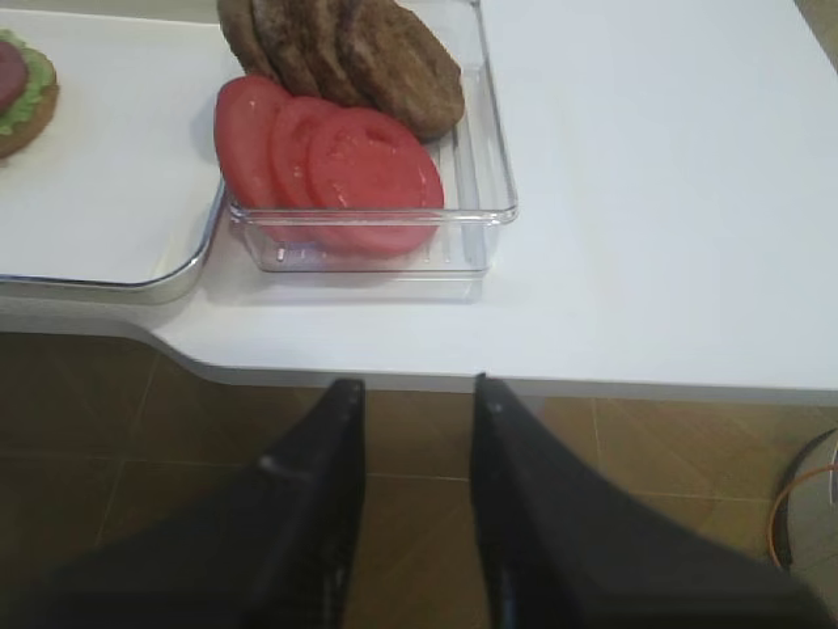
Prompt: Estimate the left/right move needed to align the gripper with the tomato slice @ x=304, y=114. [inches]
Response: 2 inches to the left.

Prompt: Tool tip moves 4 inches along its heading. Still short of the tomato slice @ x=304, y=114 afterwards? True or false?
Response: True.

